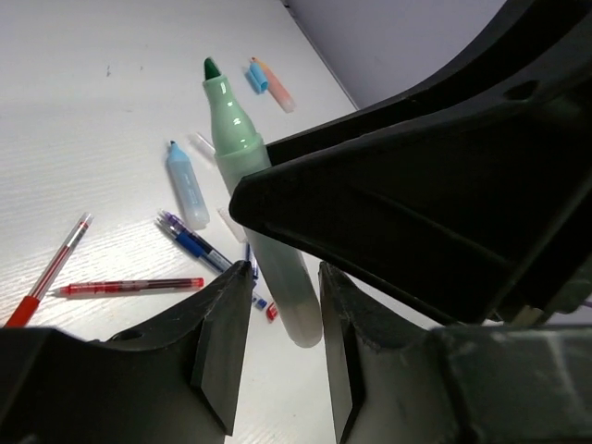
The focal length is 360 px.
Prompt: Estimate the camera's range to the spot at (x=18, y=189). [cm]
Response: Close to 29 cm.

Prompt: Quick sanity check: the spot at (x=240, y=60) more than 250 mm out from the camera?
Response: yes

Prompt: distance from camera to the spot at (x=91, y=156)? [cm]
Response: I'd say 34 cm.

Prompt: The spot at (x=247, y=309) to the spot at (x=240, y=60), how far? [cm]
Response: 52 cm or so.

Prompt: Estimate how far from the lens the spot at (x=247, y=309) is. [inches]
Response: It's about 5 in away.

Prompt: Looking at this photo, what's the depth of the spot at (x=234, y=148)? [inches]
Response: The spot at (x=234, y=148) sits about 4 in away.

